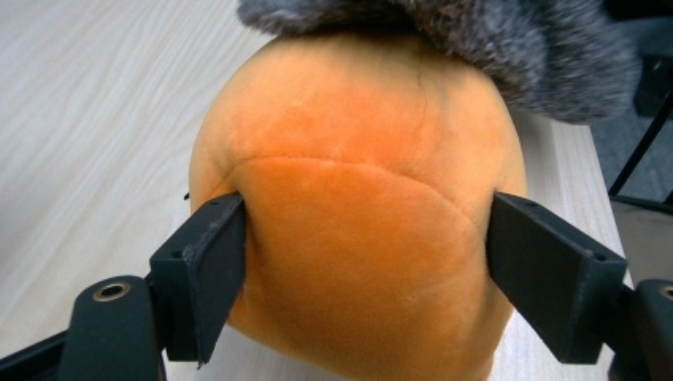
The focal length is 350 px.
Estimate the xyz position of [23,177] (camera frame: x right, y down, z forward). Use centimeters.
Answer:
(-20.5, -0.9, 22.3)

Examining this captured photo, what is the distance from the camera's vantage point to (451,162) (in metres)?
0.081

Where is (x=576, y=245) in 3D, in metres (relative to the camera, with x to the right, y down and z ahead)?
(0.046, 0.010, 0.065)

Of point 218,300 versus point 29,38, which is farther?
point 29,38

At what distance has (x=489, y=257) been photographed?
90 millimetres

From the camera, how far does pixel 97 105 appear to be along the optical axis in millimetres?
258

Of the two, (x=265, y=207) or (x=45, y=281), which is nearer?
(x=265, y=207)

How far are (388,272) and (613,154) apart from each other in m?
1.194

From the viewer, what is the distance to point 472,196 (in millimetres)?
83

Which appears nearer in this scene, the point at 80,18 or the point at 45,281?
the point at 45,281

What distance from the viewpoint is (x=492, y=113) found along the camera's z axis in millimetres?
92

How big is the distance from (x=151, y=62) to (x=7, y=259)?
17.4cm

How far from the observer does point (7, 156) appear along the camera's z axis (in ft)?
0.772

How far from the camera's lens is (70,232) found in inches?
7.69

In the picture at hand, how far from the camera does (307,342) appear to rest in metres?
0.089

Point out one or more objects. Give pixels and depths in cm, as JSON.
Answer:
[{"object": "orange ball", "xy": [356, 238], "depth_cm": 7.9}]

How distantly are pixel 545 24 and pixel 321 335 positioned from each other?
0.432ft

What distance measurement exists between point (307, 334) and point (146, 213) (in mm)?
151
